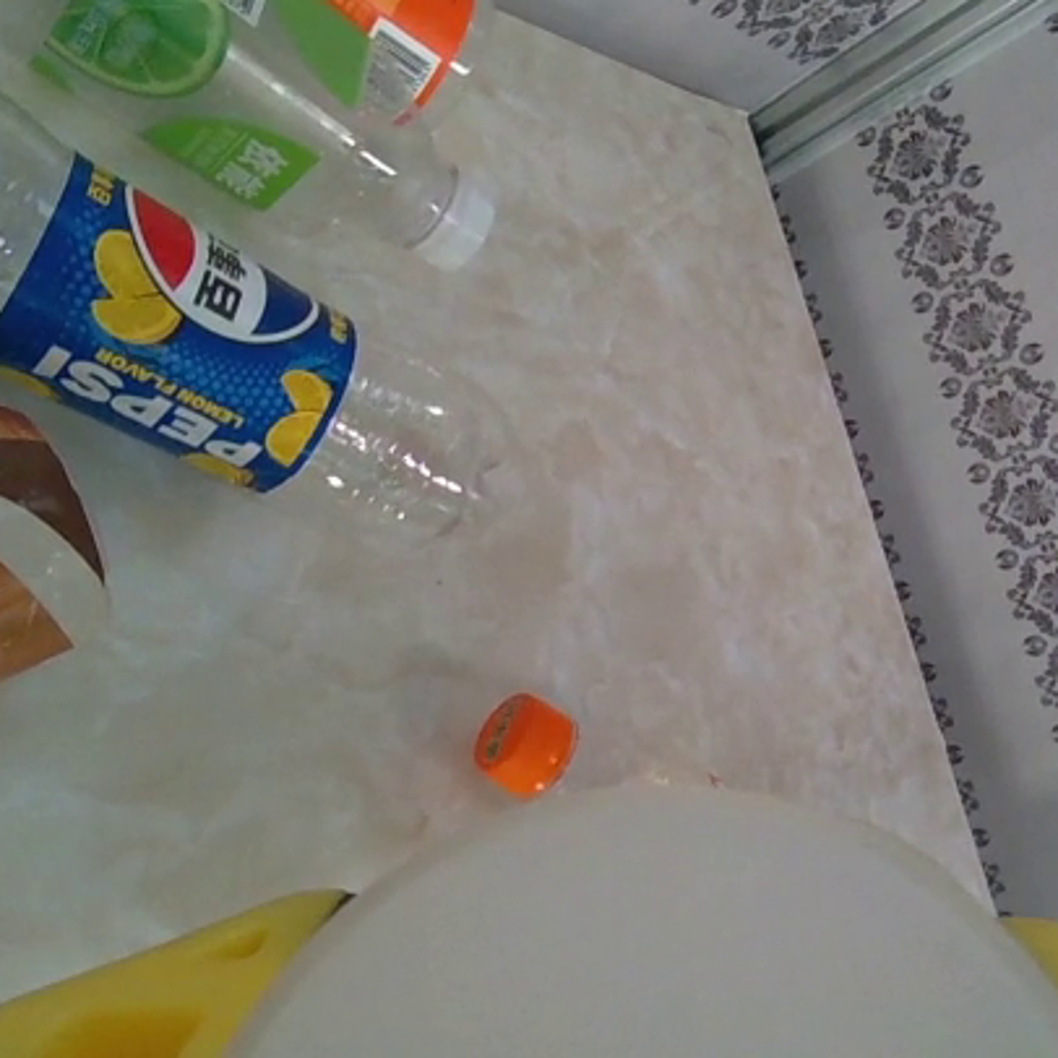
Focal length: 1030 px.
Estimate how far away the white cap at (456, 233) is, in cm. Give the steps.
True size ≈ 3.3 cm
Edge pixels: (435, 267), (485, 188)
Size in the image = √((485 - 435)² + (267 - 188)²) = 93 px
Depth = focal length × true size / size in the image = 1030 × 3.3 / 93 = 36.5 cm
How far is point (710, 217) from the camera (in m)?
0.579
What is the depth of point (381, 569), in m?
0.343
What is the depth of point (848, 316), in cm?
71.0
